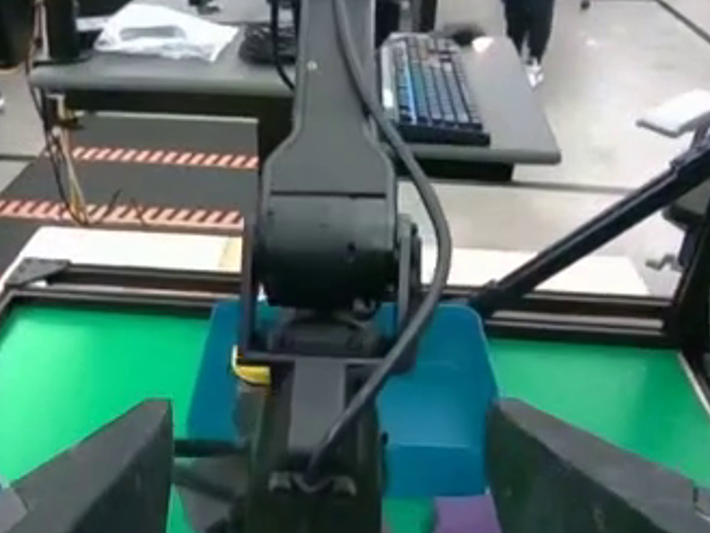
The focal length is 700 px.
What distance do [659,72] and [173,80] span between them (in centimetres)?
392.9

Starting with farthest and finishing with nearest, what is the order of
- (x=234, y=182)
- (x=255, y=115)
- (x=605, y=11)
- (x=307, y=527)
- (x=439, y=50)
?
(x=605, y=11)
(x=234, y=182)
(x=439, y=50)
(x=255, y=115)
(x=307, y=527)

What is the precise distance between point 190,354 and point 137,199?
7.106 feet

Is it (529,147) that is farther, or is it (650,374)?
(529,147)

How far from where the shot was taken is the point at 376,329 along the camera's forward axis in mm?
322

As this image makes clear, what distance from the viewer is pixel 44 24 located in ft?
3.395

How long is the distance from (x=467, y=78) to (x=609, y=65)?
3.508 m

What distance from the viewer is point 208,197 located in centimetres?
276.0

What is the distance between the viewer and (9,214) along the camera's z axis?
2.639 metres

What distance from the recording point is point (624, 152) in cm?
332.4

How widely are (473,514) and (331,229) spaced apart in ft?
1.055

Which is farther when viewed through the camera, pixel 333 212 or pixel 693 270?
pixel 693 270

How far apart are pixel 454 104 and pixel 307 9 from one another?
0.739 meters

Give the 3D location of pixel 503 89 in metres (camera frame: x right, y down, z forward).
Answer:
(0.244, -0.295, 1.230)

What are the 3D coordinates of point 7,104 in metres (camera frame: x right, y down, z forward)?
(-1.901, -0.889, 3.659)

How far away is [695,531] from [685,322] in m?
0.746

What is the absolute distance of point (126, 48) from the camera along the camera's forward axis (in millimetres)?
1083

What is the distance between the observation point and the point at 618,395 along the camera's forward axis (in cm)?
69.9

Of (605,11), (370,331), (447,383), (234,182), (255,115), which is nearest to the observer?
(370,331)

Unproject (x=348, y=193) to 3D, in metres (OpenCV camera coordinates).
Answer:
(-0.004, -0.032, 0.315)

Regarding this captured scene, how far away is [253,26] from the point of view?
3.882 feet

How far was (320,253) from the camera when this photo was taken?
0.305 metres

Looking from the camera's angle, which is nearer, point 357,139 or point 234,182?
point 357,139
